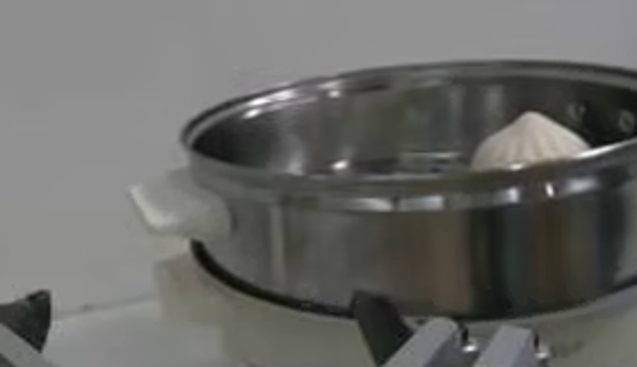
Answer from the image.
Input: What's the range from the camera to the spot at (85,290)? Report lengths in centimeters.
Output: 74.0cm
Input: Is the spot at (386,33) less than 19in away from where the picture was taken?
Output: No
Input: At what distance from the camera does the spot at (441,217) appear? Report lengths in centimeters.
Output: 35.9cm
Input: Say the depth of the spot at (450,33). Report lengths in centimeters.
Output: 81.5cm
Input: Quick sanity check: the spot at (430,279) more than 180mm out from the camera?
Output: Yes
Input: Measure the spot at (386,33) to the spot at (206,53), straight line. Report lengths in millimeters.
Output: 191mm
